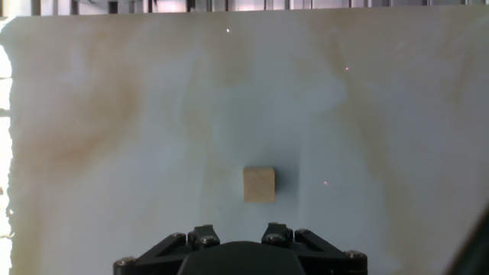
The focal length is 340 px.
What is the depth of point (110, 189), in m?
0.360
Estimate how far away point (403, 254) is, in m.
0.360
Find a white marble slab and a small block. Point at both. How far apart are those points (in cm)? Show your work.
White marble slab: at (333, 95), depth ≈ 35.7 cm
Small block: at (258, 176), depth ≈ 33.0 cm
Offset in the image plane ≈ 11.2 cm
Depth offset = 35.7 − 33.0 = 2.7 cm
Total distance = √(offset in the image plane² + depth offset²) = √(11.2² + 2.7²) = 11.5 cm
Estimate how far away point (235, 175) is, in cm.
35.9
